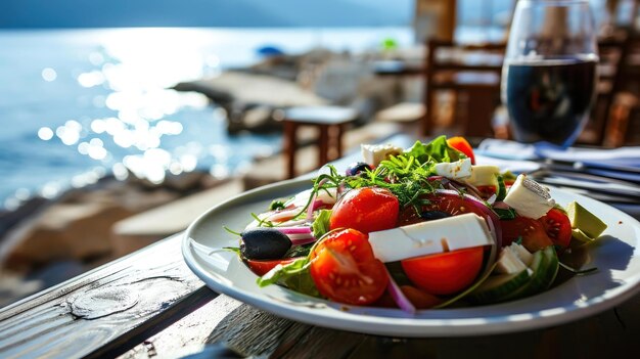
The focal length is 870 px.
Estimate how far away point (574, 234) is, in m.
0.497
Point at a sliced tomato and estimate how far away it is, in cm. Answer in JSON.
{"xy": [445, 270], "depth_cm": 41.9}
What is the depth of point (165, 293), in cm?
48.5
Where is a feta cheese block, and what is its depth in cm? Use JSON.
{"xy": [430, 237], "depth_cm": 42.8}
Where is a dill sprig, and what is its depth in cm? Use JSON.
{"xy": [387, 178], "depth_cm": 50.9}
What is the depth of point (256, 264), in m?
0.460
